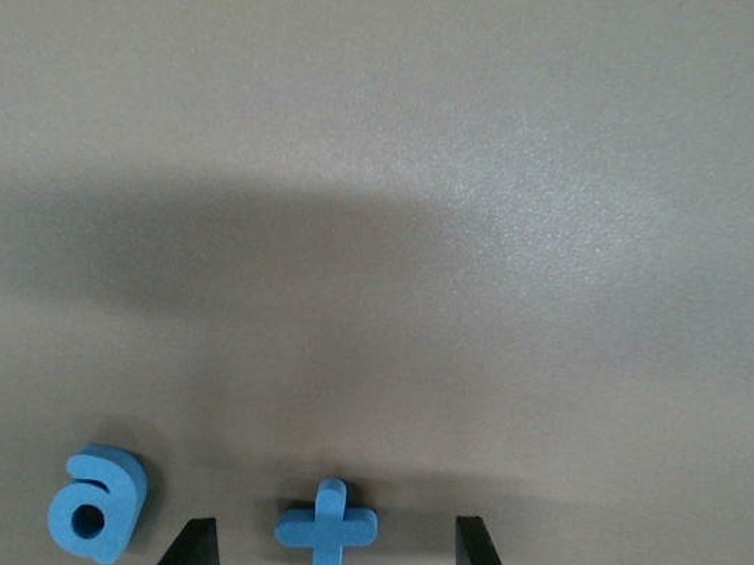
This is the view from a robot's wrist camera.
Give me the fingertip distance to the blue plus at (329,528). Tell me briefly. -> The blue plus at (329,528) is 0.6 centimetres away.
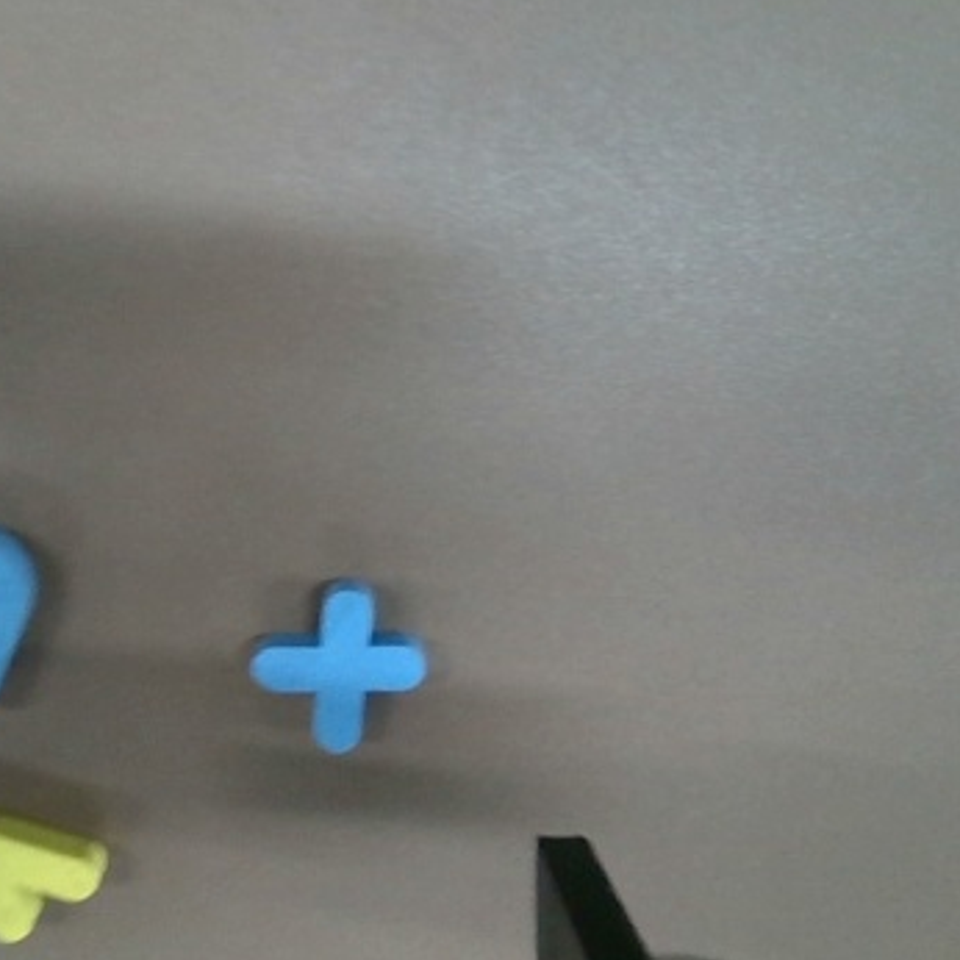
Give me the fingertip distance to the blue plus at (337,664). Tell me briefly. -> The blue plus at (337,664) is 3.9 centimetres away.
